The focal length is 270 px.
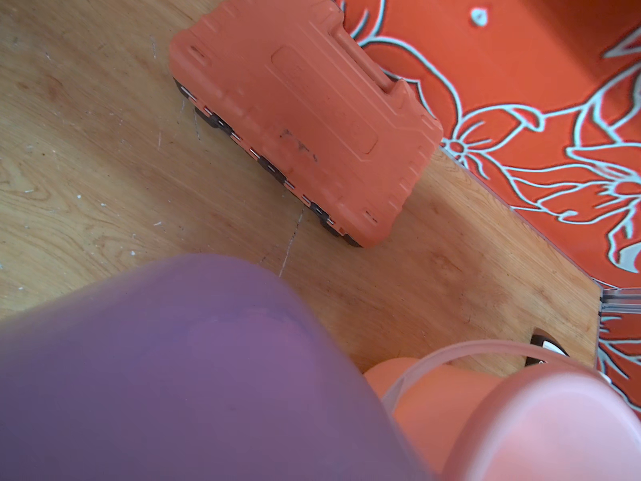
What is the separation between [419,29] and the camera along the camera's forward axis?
0.322 m

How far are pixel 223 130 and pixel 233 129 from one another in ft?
0.064

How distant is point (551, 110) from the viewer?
0.322 m

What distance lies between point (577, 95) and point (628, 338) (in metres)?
0.461

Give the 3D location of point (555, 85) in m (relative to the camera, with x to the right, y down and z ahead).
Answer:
(0.276, -0.169, 0.301)

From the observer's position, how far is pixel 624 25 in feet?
0.790

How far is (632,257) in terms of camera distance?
0.437 meters

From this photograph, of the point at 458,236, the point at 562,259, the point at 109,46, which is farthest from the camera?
the point at 562,259

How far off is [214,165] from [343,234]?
0.154m

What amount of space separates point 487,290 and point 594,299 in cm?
27.9

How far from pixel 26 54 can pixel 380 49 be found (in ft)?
1.233

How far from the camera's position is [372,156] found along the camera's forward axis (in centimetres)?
29.1

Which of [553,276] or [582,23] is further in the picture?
[553,276]

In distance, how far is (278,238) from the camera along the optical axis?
300 millimetres

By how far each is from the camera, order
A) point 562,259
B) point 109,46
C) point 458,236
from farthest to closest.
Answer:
point 562,259 > point 458,236 > point 109,46

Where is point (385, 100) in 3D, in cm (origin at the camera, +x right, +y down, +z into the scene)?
(7.7, -15.3, 30.9)

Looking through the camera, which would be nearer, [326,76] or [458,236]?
[326,76]

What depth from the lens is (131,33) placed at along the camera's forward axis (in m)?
0.284

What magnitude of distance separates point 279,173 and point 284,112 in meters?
0.055

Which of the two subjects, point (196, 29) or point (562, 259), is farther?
point (562, 259)

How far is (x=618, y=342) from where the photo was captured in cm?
48.1

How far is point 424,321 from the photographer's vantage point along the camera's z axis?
347 millimetres

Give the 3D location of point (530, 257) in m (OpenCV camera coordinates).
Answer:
(0.354, 0.026, 0.438)
